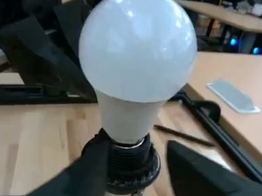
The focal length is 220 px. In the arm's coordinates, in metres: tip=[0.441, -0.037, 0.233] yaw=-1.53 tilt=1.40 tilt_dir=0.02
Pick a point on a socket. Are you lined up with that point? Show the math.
Socket: at (131, 165)
Going straight down, the gripper lands at: (143, 150)
Offset right in the image ≈ -0.002 m
Offset up in the image ≈ 0.016 m (measured in the arm's xy plane; from this camera angle, the point appears below the landing spot)
Image right, in the arm's axes = (cos(yaw), sin(yaw)) = (cos(-1.53), sin(-1.53)) = (0.041, -0.999)
Image up, in the arm's axes = (-sin(yaw), cos(yaw)) = (0.999, 0.041)
Move = offset right · image right + offset up · image up = -0.002 · (0.041, -0.999) + 0.016 · (0.999, 0.041) = (0.016, 0.003) m
New position = tip + move = (0.441, -0.037) + (0.016, 0.003) = (0.457, -0.034) m
Distance to move = √(0.016² + 0.003²) = 0.016 m
Lined up (within 0.02 m)? 0.016 < 0.02, so yes
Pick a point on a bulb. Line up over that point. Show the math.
Bulb: at (137, 48)
Going straight down, the gripper lands at: (143, 150)
Offset right in the image ≈ -0.011 m
Offset up in the image ≈ 0.004 m
Image right, in the arm's axes = (cos(yaw), sin(yaw)) = (cos(-1.53), sin(-1.53)) = (0.041, -0.999)
Image up, in the arm's axes = (-sin(yaw), cos(yaw)) = (0.999, 0.041)
Move = offset right · image right + offset up · image up = -0.011 · (0.041, -0.999) + 0.004 · (0.999, 0.041) = (0.004, 0.011) m
New position = tip + move = (0.441, -0.037) + (0.004, 0.011) = (0.445, -0.026) m
Distance to move = √(0.004² + 0.011²) = 0.012 m
Lined up already (within 0.02 m)? 0.012 < 0.02, so yes
